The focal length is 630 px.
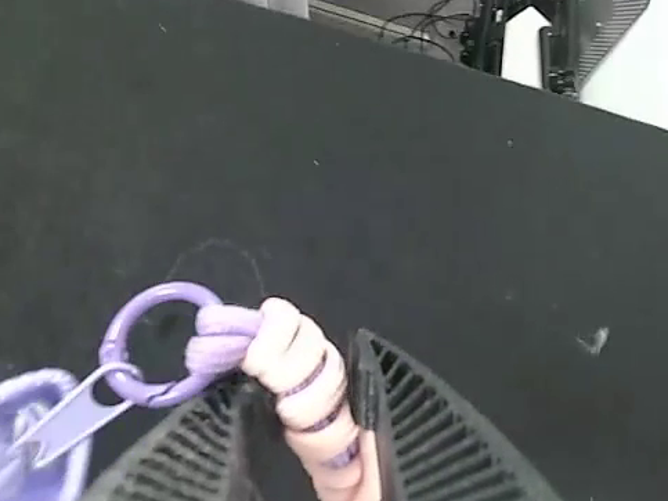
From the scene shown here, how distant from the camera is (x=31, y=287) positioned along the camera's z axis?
0.320 meters

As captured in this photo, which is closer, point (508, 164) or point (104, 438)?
point (104, 438)

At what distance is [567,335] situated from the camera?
34.9 centimetres

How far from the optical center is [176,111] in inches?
14.47

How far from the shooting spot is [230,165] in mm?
360

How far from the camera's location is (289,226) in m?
0.351

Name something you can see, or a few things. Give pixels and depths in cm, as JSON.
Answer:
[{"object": "pink pull charm", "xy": [329, 472], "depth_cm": 12.5}]

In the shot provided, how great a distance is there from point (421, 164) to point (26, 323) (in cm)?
22.9

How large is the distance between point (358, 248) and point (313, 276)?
31 millimetres

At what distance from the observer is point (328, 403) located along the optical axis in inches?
4.65

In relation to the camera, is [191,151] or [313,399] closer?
[313,399]

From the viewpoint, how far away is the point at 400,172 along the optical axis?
374 millimetres

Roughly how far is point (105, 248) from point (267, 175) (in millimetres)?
95

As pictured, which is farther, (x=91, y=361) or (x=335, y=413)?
(x=91, y=361)

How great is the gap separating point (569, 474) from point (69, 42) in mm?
366

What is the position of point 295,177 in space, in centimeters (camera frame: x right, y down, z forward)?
(-2.2, -4.2, 36.3)

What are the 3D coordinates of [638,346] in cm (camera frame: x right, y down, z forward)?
(17.3, 5.5, 35.2)

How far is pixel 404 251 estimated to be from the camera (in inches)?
13.96
